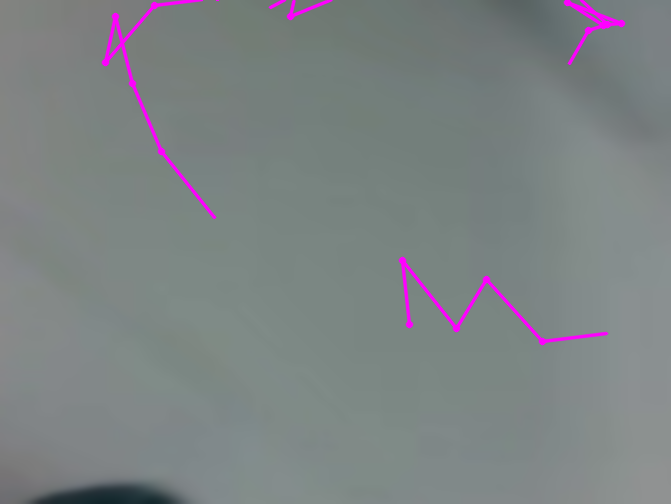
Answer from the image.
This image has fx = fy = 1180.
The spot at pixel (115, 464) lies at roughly 14.3 in from the camera.
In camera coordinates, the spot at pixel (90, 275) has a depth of 15.9 in.
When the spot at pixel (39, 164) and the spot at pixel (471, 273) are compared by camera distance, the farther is the spot at pixel (471, 273).
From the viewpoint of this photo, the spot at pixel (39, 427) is 13.6 in away.
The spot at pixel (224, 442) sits 16.3 in from the camera.
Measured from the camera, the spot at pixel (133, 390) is 15.3 in away.
